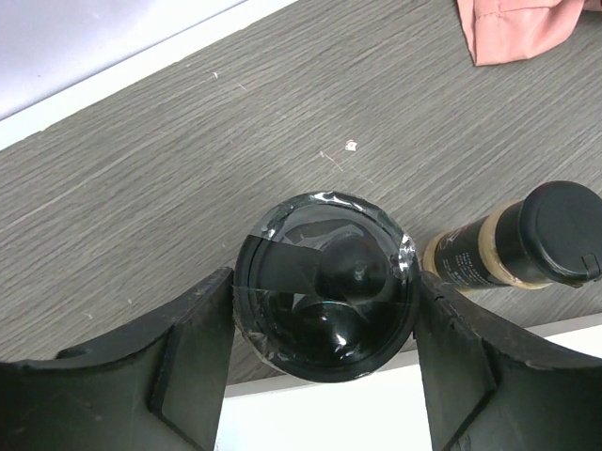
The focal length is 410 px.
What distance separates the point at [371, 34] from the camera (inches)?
About 11.0 in
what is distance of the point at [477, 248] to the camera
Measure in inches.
About 7.3 in
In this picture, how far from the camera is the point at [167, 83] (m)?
About 0.258 m
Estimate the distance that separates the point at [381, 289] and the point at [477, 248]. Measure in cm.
About 8.3 cm
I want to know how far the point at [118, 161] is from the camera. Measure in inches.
About 9.6 in
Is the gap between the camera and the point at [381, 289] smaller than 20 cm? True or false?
True
